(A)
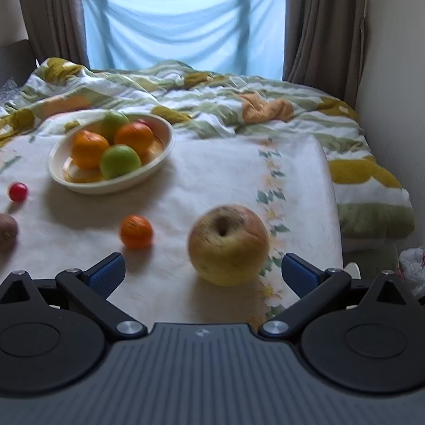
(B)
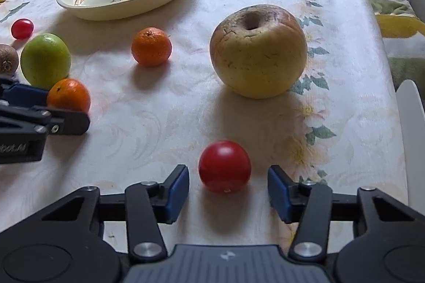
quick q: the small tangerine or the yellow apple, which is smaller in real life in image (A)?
small tangerine
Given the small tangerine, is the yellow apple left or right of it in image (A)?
right
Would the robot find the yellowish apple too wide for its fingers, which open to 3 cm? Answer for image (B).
Yes
